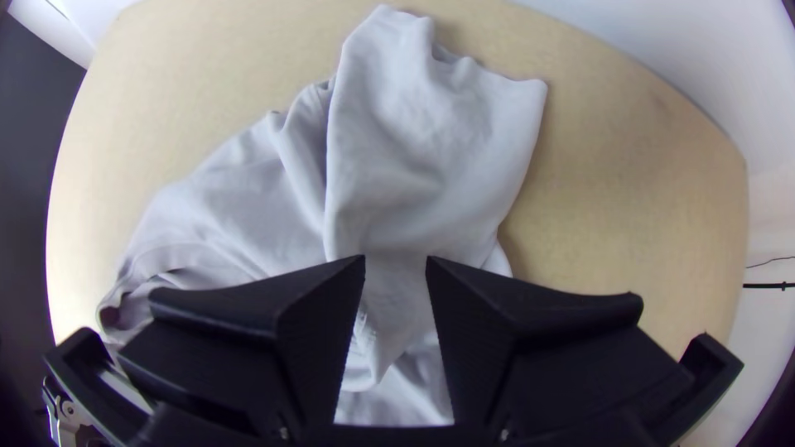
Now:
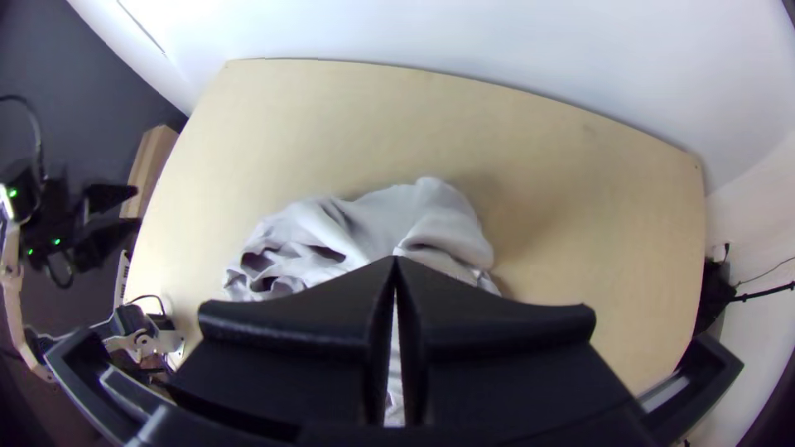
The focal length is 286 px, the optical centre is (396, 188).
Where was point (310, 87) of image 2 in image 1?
[199, 23]
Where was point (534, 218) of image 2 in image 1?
[605, 266]
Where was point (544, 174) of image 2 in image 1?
[619, 182]
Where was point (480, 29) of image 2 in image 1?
out of view
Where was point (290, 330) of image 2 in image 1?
on the gripper
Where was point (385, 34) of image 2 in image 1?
out of view
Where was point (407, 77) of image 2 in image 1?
out of view
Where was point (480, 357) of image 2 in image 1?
on the gripper
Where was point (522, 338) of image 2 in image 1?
on the gripper
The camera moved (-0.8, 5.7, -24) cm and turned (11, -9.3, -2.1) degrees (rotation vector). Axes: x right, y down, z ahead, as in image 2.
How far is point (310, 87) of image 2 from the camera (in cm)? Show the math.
In image 1: (199, 23)
Lens distortion: too large to triangulate
Estimated depth ≈ 53.8 cm
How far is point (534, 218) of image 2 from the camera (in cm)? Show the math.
In image 1: (605, 266)
Lens distortion: too large to triangulate
Estimated depth ≈ 37.2 cm
